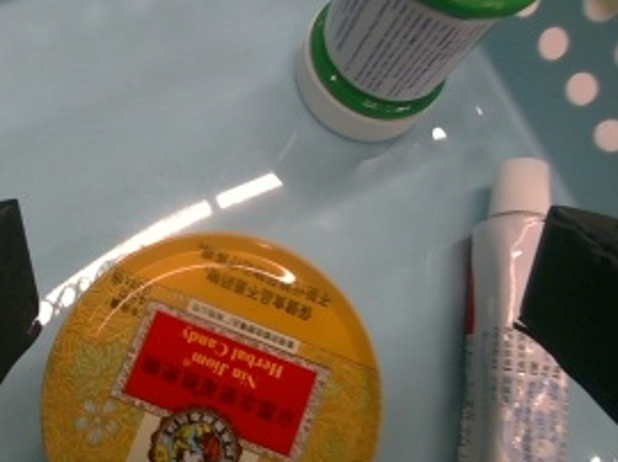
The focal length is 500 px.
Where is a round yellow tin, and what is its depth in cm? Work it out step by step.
Location: (214, 380)
Endpoints: (44, 386), (378, 386)
Size in the image = 378 - 44 = 334 px
Actual size ~ 6.9 cm
Distance = focal length * actual size / size in the image = 500 * 6.9 / 334 = 10.3 cm
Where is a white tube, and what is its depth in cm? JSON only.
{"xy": [516, 396], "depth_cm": 11.4}
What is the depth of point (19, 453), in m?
0.12
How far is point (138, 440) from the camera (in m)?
0.10
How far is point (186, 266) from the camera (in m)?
0.11
